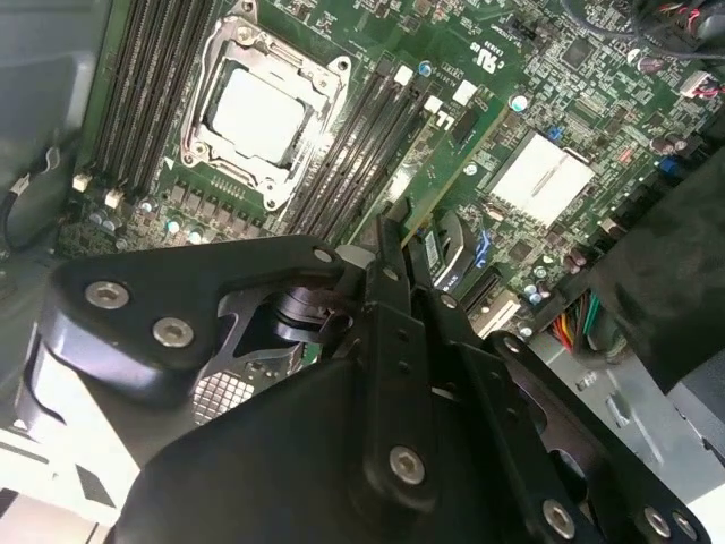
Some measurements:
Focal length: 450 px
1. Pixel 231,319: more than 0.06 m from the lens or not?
Yes
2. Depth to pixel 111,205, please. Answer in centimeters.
27.2 cm
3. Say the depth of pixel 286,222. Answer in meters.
0.291 m
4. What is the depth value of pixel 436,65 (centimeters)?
23.8 cm
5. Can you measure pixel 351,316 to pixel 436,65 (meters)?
0.175 m
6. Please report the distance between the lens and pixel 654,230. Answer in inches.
9.4 in
